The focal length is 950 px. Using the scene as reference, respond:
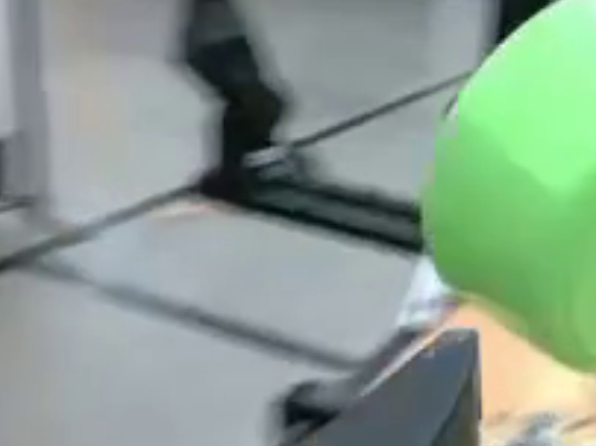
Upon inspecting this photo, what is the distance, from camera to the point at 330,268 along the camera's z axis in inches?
114.92

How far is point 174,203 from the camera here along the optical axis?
339.5cm

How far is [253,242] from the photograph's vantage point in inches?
121.31

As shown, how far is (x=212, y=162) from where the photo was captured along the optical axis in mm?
877

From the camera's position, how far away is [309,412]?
56.4 centimetres

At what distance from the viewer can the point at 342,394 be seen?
1.895ft

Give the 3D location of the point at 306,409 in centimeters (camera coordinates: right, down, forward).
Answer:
(0.8, 10.9, 56.5)

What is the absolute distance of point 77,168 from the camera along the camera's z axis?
360.4cm

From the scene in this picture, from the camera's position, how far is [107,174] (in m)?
3.568

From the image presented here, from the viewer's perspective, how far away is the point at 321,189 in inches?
33.87
